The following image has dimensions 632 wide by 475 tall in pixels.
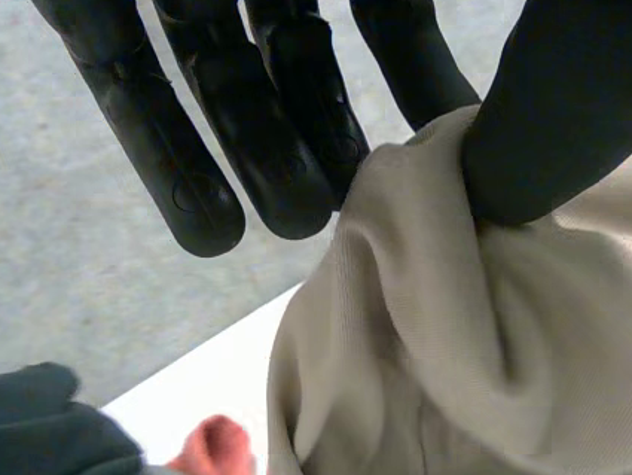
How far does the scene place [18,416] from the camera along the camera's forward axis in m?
0.33

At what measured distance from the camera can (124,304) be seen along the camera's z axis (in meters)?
0.72

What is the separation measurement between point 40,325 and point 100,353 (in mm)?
74

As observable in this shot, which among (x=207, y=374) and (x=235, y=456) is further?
(x=207, y=374)

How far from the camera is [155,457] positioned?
0.54 metres

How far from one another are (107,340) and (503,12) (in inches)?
29.67

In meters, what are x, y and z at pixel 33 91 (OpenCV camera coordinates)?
(-0.310, -0.161, 0.669)

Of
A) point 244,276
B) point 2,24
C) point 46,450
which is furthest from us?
point 244,276

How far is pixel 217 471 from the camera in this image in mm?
401

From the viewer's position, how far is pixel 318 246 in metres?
0.82

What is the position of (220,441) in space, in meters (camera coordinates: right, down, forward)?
(-0.068, 0.148, 0.428)

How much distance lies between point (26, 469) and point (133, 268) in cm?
43.1

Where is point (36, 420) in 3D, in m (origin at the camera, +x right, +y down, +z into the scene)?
(-0.151, 0.100, 0.327)

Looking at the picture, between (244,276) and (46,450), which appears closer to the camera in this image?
(46,450)

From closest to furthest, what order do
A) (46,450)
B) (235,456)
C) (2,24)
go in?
(46,450) → (235,456) → (2,24)

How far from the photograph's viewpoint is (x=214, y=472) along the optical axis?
401 mm

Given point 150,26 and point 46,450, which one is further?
point 150,26

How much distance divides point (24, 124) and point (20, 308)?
0.21m

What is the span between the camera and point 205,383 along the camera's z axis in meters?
0.64

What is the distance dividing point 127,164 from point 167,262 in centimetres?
12.8

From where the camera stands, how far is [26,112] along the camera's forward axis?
668mm

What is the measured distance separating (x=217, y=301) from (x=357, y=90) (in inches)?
13.71

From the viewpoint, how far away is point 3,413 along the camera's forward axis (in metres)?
0.33
